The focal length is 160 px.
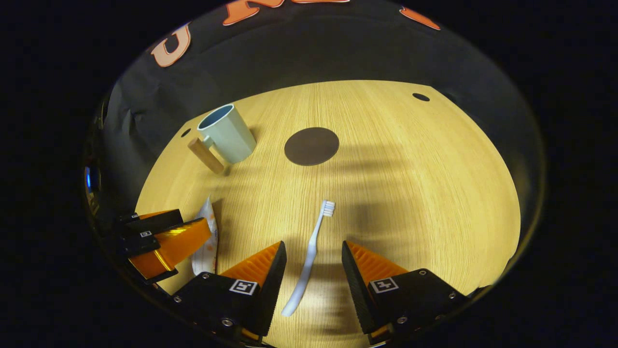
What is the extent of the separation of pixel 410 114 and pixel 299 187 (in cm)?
28.9

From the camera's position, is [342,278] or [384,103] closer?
[342,278]

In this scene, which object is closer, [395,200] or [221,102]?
[395,200]

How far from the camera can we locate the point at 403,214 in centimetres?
15.5

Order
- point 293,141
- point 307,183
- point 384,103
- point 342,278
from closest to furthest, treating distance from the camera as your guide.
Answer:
1. point 342,278
2. point 307,183
3. point 293,141
4. point 384,103

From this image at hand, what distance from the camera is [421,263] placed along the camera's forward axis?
0.115 meters

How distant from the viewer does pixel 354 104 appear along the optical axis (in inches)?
11.90

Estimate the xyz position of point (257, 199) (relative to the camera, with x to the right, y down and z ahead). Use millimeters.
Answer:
(-74, 33, 204)

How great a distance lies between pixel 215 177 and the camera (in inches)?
9.72

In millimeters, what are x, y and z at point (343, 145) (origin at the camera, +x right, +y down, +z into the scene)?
(51, -58, 234)

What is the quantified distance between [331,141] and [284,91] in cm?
32.3

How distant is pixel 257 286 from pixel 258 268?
0.099 ft

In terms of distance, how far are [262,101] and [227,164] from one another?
10.70 inches

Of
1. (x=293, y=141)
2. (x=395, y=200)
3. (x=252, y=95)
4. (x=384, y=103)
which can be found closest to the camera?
(x=395, y=200)

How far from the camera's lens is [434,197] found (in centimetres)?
15.5

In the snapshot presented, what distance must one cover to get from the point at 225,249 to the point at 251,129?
27.6cm

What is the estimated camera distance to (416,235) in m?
0.137

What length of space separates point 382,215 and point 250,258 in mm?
146

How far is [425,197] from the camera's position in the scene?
0.519 ft

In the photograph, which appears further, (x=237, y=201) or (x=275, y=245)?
(x=237, y=201)

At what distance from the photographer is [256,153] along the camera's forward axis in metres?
0.260

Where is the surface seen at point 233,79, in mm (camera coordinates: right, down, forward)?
(-266, -388, 376)

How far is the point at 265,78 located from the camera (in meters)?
0.394
